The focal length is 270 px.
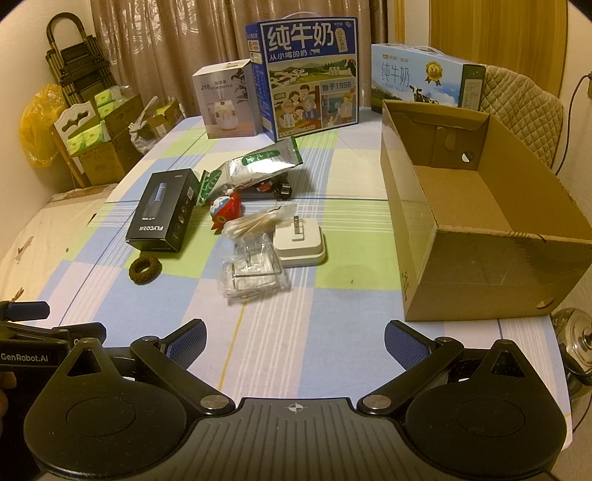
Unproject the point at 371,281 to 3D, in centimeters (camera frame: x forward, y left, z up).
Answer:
(31.4, -8.9, -2.9)

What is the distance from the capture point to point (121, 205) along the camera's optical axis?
491mm

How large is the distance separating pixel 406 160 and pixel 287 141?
9.34 inches

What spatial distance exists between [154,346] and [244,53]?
1655 mm

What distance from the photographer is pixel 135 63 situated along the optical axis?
129.1 cm

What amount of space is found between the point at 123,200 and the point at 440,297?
592 mm

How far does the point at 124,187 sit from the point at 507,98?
1.041 meters

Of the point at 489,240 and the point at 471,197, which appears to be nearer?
the point at 489,240

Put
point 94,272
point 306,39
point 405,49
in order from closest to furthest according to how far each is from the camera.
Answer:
point 94,272, point 306,39, point 405,49

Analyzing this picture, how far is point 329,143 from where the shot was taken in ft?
1.823

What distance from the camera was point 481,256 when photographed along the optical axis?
186 mm

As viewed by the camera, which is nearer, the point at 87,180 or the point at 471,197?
the point at 471,197

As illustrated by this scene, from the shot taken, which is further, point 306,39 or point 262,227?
point 306,39

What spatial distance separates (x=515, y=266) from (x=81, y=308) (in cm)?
53.7

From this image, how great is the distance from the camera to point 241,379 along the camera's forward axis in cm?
25.2

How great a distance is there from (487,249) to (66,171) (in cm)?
182.2

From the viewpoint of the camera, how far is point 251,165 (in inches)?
16.39

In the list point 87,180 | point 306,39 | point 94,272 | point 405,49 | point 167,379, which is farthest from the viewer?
point 87,180

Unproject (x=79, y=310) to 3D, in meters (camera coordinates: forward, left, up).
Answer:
(0.320, 0.324, -0.082)

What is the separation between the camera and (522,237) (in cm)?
16.4

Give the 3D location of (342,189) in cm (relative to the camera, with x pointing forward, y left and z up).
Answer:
(44.1, -7.7, 10.9)

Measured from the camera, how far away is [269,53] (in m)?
0.430

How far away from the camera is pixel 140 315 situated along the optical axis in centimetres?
31.2
